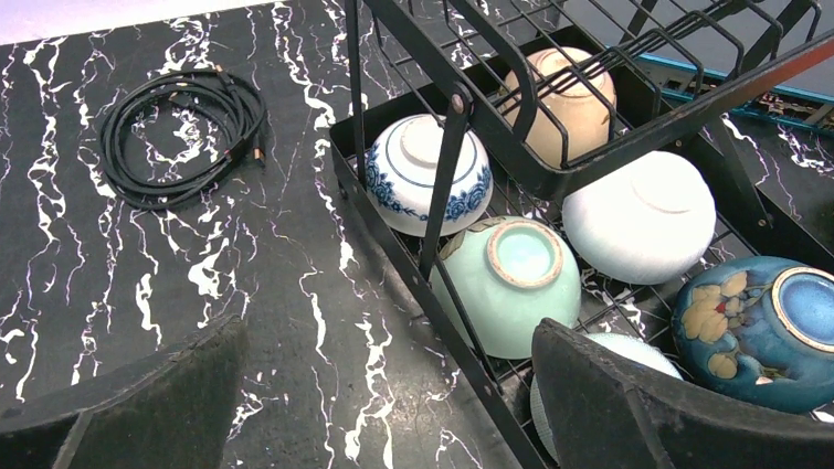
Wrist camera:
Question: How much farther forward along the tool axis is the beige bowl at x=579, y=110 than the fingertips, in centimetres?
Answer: 28 centimetres

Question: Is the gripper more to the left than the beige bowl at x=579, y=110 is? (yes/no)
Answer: yes

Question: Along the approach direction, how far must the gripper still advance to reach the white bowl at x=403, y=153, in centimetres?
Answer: 23 centimetres

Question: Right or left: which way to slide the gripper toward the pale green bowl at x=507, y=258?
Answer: right

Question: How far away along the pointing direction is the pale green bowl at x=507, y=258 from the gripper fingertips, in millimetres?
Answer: 139 millimetres

